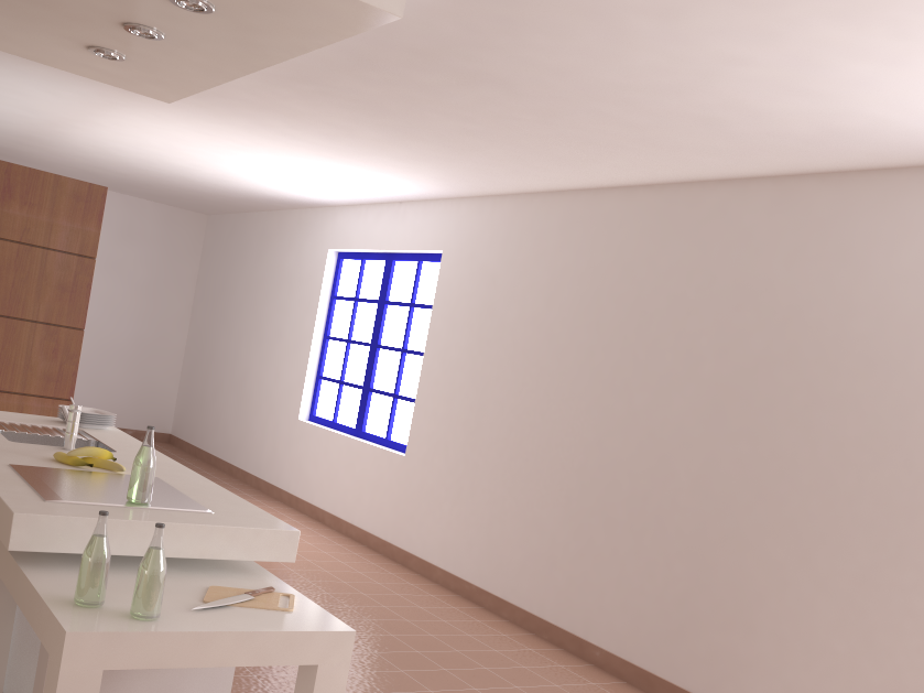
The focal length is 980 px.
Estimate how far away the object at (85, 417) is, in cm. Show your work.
Edge pixels: (60, 412), (116, 418)
True span ~ 26.0 cm
Apparent span = sqrt((116 - 60)**2 + (418 - 412)**2) = 56 px
Depth = focal length * true span / apparent span = 980 * 26.0 / 56 = 455.0 cm
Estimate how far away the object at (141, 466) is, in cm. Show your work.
Edge pixels: (148, 425), (138, 504)
True span ~ 23.7 cm
Apparent span = sqrt((148 - 138)**2 + (504 - 425)**2) = 80 px
Depth = focal length * true span / apparent span = 980 * 23.7 / 80 = 290.3 cm
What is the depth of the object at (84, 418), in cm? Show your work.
Edge pixels: (60, 409), (115, 417)
True span ~ 25.8 cm
Apparent span = sqrt((115 - 60)**2 + (417 - 409)**2) = 56 px
Depth = focal length * true span / apparent span = 980 * 25.8 / 56 = 451.5 cm
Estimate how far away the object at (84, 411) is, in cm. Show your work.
Edge pixels: (58, 411), (115, 413)
True span ~ 26.4 cm
Apparent span = sqrt((115 - 58)**2 + (413 - 411)**2) = 57 px
Depth = focal length * true span / apparent span = 980 * 26.4 / 57 = 453.9 cm
